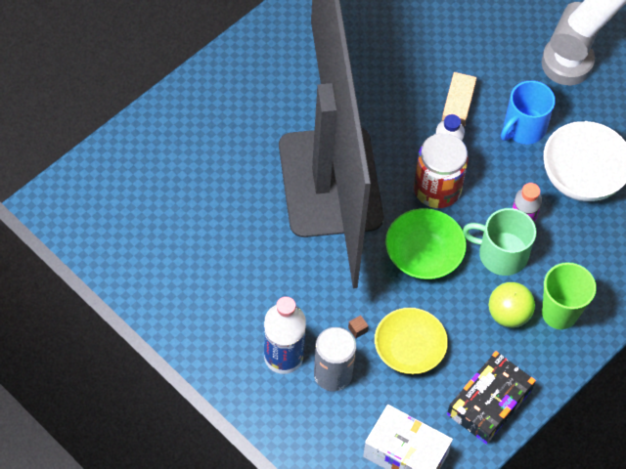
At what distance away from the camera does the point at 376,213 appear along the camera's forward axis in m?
3.019

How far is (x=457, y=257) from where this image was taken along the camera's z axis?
2961 millimetres

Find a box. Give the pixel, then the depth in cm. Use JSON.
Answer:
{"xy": [460, 97], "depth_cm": 310.2}

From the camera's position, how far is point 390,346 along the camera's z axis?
289.8 centimetres

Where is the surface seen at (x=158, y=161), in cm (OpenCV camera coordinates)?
(-28.1, -13.3, 306.9)

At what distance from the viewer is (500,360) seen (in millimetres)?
2848

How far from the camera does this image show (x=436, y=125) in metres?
3.127

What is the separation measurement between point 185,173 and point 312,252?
11.08 inches

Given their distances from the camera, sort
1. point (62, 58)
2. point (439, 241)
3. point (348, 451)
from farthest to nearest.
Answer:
1. point (62, 58)
2. point (439, 241)
3. point (348, 451)

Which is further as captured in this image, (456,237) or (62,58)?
(62,58)

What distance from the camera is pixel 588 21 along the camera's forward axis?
3025mm

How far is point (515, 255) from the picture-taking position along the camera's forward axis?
291.4 cm

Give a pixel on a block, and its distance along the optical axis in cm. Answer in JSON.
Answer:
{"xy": [358, 326], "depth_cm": 289.1}

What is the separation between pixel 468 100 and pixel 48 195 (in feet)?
2.580

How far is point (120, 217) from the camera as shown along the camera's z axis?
9.872ft

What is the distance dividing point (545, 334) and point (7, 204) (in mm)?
983

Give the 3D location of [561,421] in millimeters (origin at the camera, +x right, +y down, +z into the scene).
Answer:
(523, 393, 3528)

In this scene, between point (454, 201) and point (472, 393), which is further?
point (454, 201)

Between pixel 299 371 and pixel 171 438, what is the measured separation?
26.9 cm
